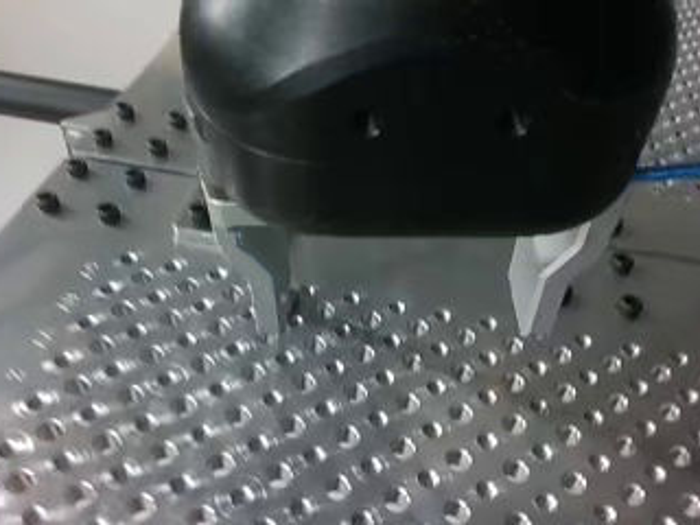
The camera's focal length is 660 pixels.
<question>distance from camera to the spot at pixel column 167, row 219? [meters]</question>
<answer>0.318 meters</answer>
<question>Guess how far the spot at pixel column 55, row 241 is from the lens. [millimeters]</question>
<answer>300 millimeters</answer>
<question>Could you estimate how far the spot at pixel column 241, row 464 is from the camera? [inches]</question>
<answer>8.8 inches</answer>
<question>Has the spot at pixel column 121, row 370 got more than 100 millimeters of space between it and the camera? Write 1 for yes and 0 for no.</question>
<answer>1</answer>
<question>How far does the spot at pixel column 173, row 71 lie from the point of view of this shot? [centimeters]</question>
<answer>43.1 centimeters</answer>
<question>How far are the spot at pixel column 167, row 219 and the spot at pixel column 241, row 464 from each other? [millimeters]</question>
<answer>139 millimeters</answer>
